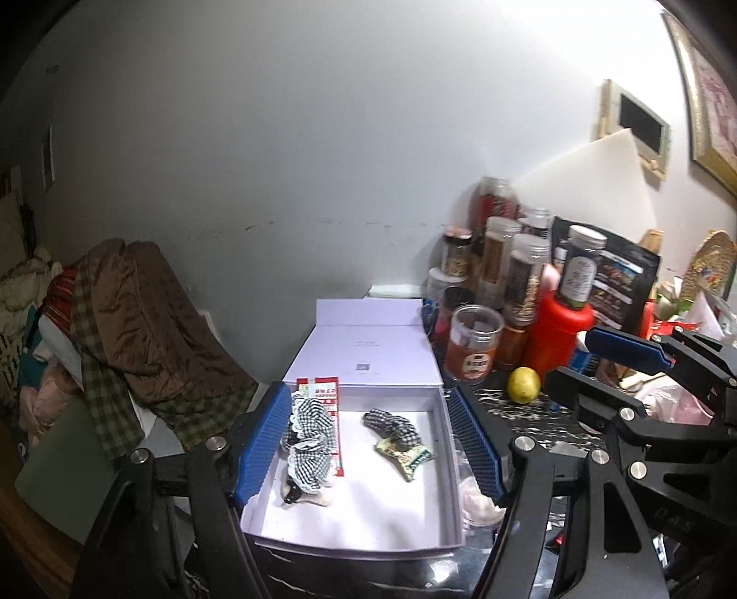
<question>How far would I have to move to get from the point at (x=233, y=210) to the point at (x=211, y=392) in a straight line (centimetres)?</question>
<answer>52.0 centimeters</answer>
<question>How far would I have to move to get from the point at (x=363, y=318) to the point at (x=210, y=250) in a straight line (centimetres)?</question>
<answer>48.0 centimeters</answer>
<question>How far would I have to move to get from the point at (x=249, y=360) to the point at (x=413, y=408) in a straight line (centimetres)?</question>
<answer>68.2 centimeters</answer>
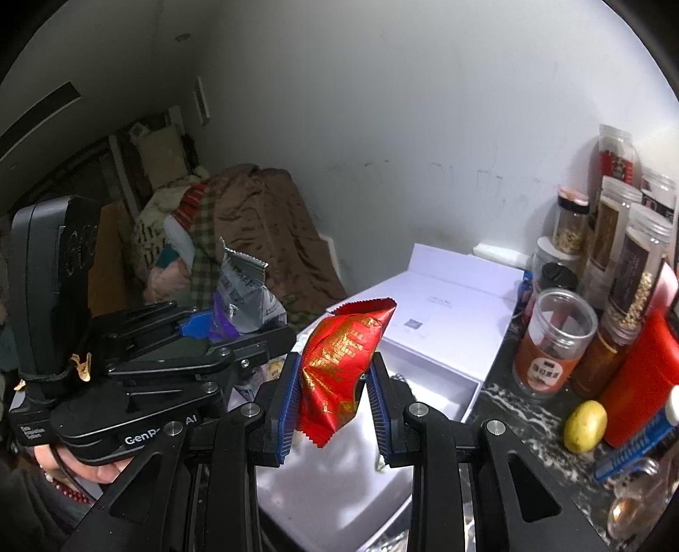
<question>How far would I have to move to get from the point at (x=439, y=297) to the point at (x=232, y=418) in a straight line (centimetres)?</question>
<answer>37.2 centimeters</answer>
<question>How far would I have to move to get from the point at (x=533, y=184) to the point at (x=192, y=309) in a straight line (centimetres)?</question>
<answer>49.0 centimeters</answer>
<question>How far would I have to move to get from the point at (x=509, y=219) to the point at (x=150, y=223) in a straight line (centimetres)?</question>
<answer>207.6 centimeters</answer>
